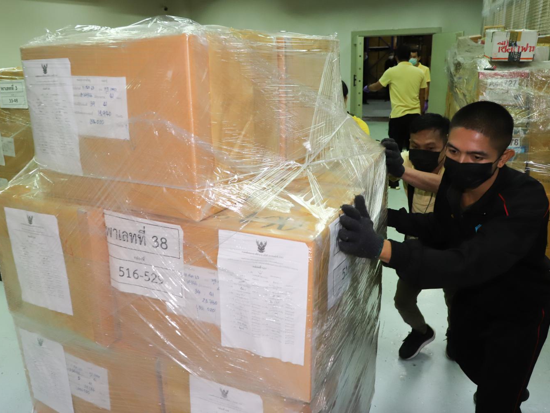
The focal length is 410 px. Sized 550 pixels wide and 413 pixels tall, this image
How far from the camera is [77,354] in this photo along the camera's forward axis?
118cm

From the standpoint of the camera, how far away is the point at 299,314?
84 cm

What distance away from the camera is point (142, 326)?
1040 mm

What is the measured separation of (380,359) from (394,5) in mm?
6968

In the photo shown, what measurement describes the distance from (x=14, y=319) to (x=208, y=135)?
0.95m

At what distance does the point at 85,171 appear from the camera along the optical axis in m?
1.02

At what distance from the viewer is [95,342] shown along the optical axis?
1111 millimetres

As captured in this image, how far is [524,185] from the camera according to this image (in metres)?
1.22

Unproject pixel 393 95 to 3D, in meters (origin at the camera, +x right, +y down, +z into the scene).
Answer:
(1.52, -1.42, 5.26)

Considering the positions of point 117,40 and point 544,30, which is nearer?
point 117,40

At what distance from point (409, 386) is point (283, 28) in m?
7.44

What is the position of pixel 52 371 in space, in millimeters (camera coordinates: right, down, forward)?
(-680, 505, 1259)

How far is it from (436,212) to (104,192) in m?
1.16

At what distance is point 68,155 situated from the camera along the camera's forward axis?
40.7 inches

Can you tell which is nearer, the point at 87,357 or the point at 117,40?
the point at 117,40

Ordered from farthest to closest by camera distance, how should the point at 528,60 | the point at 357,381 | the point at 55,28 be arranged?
the point at 55,28
the point at 528,60
the point at 357,381

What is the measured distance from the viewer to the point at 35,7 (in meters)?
5.54

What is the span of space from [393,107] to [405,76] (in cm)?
42

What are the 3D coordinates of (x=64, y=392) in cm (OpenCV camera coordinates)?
(-64, 57, 126)

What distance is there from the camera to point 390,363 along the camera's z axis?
2.07 meters

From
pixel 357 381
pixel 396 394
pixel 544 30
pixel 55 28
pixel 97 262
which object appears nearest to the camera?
pixel 97 262

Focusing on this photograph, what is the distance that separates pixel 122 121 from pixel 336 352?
29.7 inches

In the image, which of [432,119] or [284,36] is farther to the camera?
[432,119]
